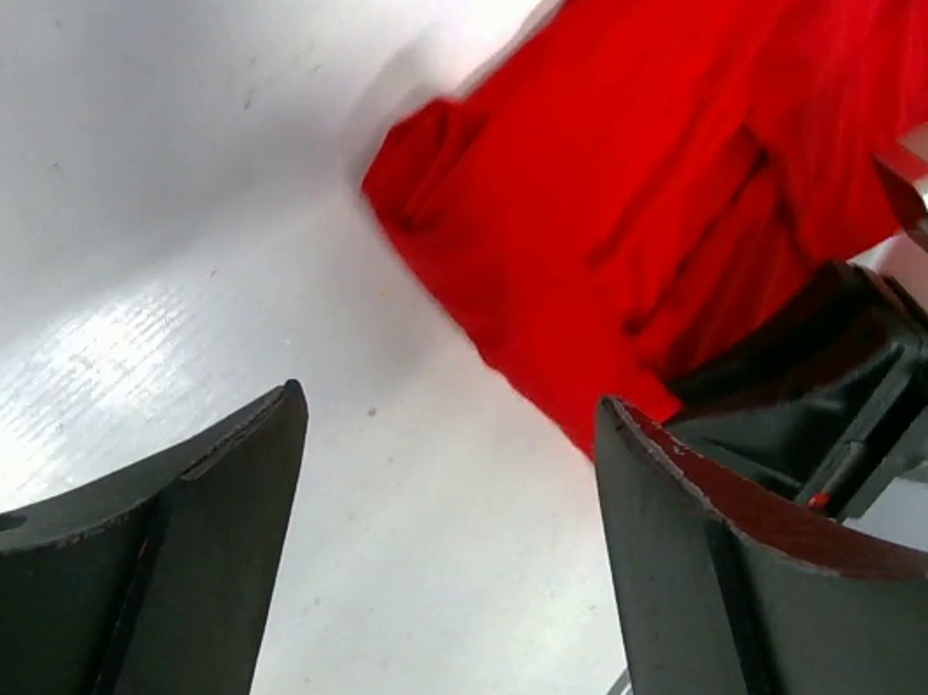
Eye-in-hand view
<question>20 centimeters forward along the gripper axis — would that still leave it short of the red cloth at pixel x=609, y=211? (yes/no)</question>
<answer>no</answer>
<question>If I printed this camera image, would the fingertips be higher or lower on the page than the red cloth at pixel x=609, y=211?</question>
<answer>lower</answer>
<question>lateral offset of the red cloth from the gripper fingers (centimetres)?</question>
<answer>right by 5.7 centimeters</answer>
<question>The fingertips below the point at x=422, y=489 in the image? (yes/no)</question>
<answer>no</answer>
